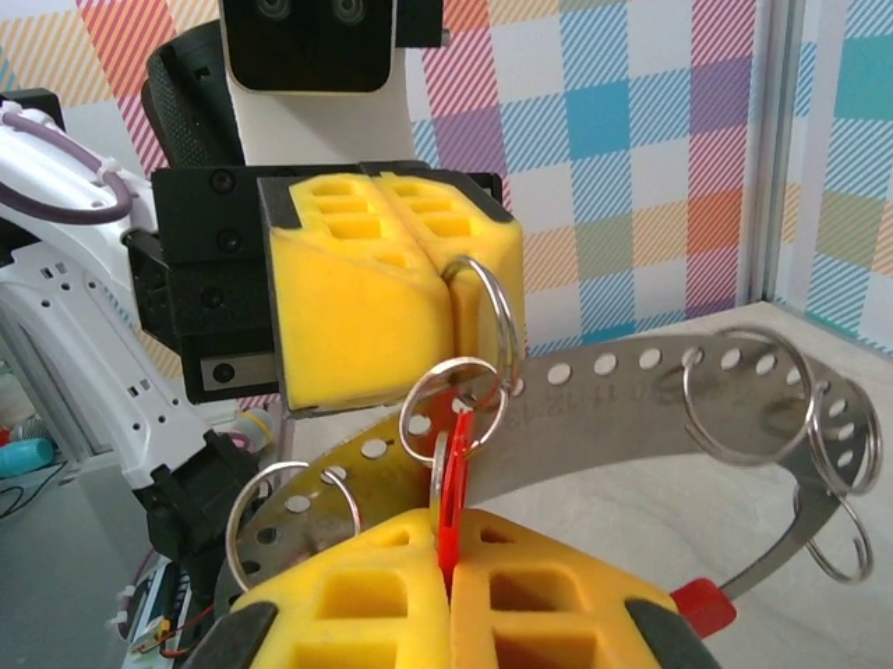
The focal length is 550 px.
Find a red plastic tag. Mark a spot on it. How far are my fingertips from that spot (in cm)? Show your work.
Where the fingertips would meet: at (448, 542), depth ~ 9.3 cm
Red plastic tag: at (448, 523), depth ~ 7.6 cm
Forward = object depth - fingertip depth = 7.6 - 9.3 = -1.7 cm
Right of the fingertips ~ 0.0 cm
Down from the fingertips ~ -0.9 cm
Straight-line distance = sqrt(forward**2 + right**2 + down**2) = sqrt((-1.7)**2 + 0.0**2 + (-0.9)**2) = 1.9 cm
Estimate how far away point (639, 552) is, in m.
0.46
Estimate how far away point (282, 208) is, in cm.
10.7
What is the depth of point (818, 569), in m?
0.42
